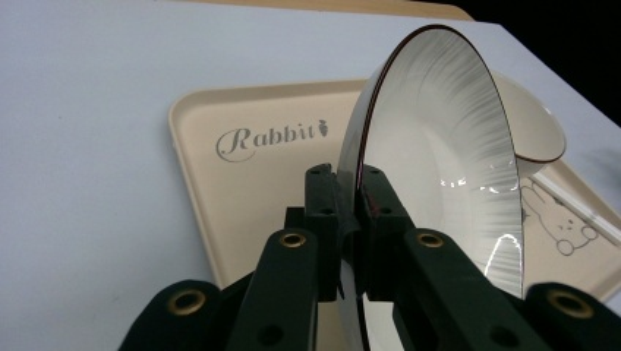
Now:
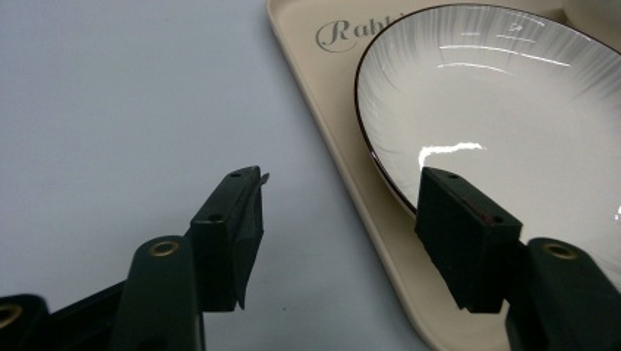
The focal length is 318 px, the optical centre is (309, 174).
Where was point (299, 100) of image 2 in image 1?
[191, 212]
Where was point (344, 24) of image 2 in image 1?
[246, 132]
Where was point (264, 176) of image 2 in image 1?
hidden
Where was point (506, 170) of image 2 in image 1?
hidden
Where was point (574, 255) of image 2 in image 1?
on the gripper
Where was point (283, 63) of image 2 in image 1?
[180, 171]
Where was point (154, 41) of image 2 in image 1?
[39, 142]
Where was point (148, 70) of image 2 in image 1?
[26, 177]
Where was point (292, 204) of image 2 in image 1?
hidden
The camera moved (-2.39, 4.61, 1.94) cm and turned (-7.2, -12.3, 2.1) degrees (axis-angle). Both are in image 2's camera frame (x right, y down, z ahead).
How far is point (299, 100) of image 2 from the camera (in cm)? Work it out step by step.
Same point in image 1: (191, 212)
Lens distortion: small
Corrected for the turn = (191, 212) rotated by (7.2, 12.3, -2.1) degrees = (265, 174)
Disparity in y = 174 − 100 = 74 px
Pixels from centre = 174 − 174 = 0 px
Depth = (focal length × move down − pixels from centre × move ahead) / disparity = (318 × 4.61 − 0 × 1.94) / 74 = (1465.98 − 0) / 74 = 1465.98 / 74 = 19.8 cm
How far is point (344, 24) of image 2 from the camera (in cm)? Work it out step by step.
Same point in image 1: (246, 132)
Lens distortion: small
Corrected for the turn = (246, 132) rotated by (7.2, 12.3, -2.1) degrees = (312, 93)
Disparity in y = 93 − 24 = 69 px
Pixels from centre = 93 − 174 = -81 px
Depth = (focal length × move down − pixels from centre × move ahead) / disparity = (318 × 4.61 − (-81) × 1.94) / 69 = (1465.98 − (-157.14)) / 69 = 1623.12 / 69 = 23.5 cm
